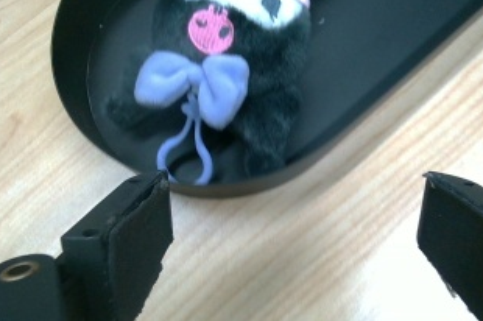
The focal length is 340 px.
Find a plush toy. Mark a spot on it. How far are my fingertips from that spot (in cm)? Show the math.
Where the fingertips would meet: pixel (292, 194), depth ≈ 11.4 cm
Plush toy: pixel (223, 64), depth ≈ 13.3 cm
Ahead = object depth - fingertip depth = 13.3 - 11.4 = 1.9 cm
Right of the fingertips ≈ -2.5 cm
Down from the fingertips ≈ -5.0 cm
Distance = √(ahead² + right² + down²) = √(1.9² + (-2.5)² + (-5.0)²) = 5.9 cm
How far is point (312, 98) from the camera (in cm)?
18.2
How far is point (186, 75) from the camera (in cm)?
13.7
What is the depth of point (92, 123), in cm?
17.7
